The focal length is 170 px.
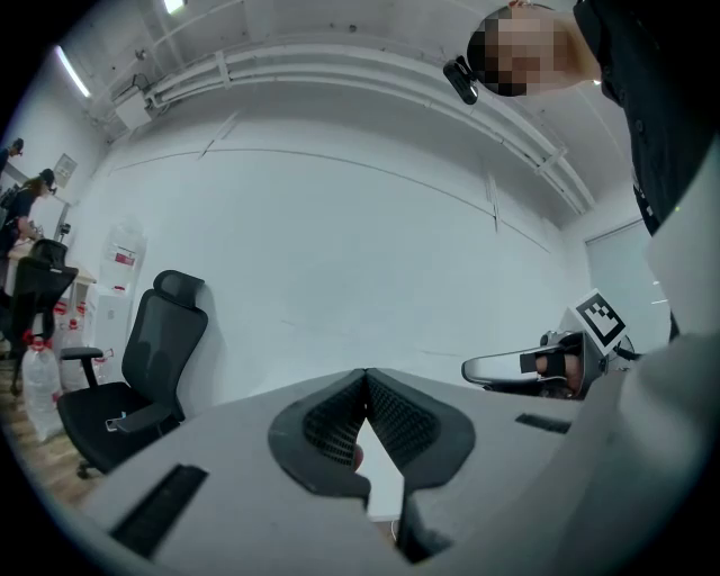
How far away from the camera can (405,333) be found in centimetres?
86.3

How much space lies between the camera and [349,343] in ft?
2.677

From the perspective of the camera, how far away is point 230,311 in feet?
2.476

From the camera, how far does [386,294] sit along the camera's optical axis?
88.5 cm

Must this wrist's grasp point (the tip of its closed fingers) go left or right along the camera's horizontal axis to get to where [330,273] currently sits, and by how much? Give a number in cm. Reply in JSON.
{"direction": "left", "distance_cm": 16.8}

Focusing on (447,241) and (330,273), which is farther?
(447,241)

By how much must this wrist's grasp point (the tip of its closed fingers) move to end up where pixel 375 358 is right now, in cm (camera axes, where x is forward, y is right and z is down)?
(71.0, 6.2, 31.3)

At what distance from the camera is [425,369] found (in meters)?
0.843

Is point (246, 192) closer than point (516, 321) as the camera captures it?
Yes

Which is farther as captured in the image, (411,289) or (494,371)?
(411,289)

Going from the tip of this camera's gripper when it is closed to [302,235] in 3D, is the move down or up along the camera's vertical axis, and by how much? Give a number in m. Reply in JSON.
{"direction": "up", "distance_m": 0.329}

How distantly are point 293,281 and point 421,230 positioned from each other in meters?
0.800

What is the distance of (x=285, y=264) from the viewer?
837 millimetres

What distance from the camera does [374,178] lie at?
3.298 feet

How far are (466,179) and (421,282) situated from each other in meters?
1.066

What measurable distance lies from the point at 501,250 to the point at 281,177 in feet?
5.380

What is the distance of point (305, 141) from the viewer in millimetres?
1001

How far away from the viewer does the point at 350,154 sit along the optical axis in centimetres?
102.1

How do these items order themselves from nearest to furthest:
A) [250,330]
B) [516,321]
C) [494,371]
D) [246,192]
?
[494,371] → [250,330] → [246,192] → [516,321]

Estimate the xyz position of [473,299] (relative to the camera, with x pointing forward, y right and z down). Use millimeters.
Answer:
(957, 704, 86)

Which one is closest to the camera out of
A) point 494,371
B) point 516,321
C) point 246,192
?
point 494,371

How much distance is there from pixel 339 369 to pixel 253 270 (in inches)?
26.63

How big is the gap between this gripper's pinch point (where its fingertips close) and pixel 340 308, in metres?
0.741

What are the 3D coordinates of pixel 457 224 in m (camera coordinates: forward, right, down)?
(1.036, 0.657, -0.425)

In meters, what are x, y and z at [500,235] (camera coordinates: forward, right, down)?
(1.093, 1.095, -0.400)

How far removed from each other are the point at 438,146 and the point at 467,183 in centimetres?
44.5

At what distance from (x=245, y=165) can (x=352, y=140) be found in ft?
2.643
